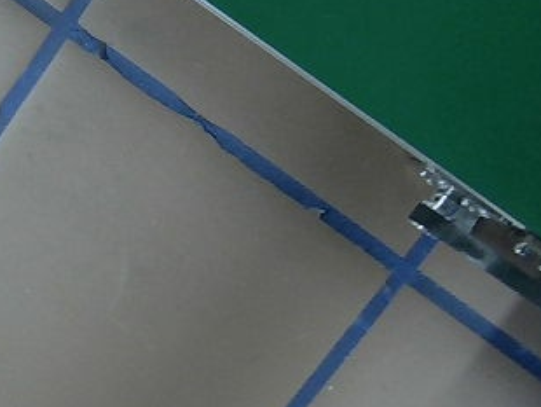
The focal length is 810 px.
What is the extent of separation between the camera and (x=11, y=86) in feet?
1.509

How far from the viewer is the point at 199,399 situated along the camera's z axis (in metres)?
0.476

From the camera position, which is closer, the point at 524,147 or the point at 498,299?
the point at 524,147

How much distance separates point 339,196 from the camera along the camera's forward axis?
18.45 inches

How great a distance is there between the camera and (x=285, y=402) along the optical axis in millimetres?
477

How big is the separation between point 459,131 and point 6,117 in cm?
25.0

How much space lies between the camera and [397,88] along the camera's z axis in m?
0.393

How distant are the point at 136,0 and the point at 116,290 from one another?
166mm

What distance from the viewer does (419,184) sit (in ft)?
1.538

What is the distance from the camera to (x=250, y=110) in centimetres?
46.4

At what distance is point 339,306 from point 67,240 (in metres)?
0.163

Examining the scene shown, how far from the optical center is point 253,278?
47.1 centimetres

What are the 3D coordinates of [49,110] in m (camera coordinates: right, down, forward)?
(-0.127, -0.054, 0.461)

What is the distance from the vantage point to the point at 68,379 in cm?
47.3

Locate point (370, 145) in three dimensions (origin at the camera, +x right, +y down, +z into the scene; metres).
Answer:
(0.055, -0.032, 0.467)

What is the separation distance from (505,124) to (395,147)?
0.082 metres

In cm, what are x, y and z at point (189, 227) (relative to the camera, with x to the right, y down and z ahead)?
(-4.7, 1.4, 46.8)

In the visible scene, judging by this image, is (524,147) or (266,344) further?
(266,344)

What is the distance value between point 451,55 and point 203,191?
155mm

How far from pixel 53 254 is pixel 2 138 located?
0.073m

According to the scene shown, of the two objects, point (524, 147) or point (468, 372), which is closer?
point (524, 147)
